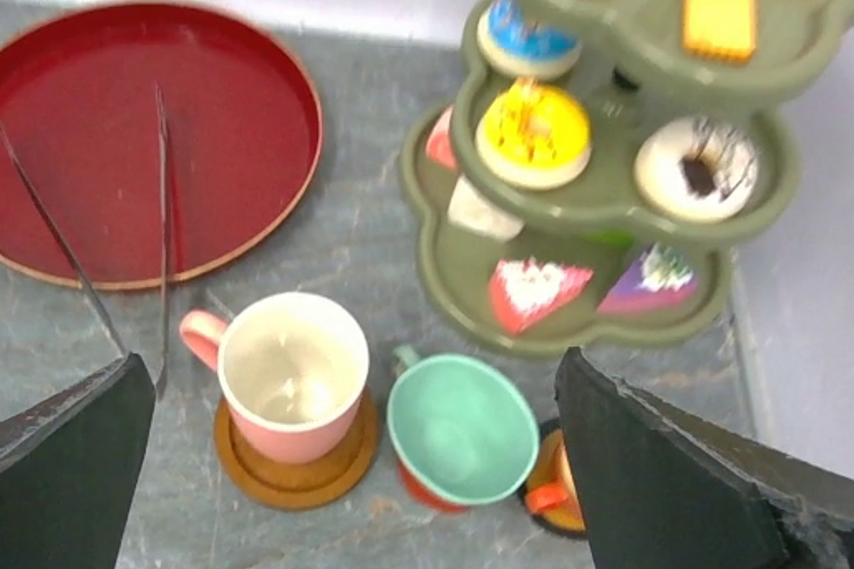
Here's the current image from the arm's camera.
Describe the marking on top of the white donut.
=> It has thin dark streaks drizzled over part of its white top.
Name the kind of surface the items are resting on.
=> A grey, stone-look surface
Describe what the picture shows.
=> A robot gripper is above a table with cups on coasters, a red round tray with metal tongs, and a green tiered stand holding donuts and cake slices that look like toys.
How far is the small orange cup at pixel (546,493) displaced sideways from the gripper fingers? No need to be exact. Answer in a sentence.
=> The horizontal offset in the image from the tool tip to the small orange cup at pixel (546,493) is 112 millimeters to the right.
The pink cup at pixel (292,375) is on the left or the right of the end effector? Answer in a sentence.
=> Relative to my fingers, the pink cup at pixel (292,375) is on my left.
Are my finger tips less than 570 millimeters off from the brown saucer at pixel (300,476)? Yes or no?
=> Yes.
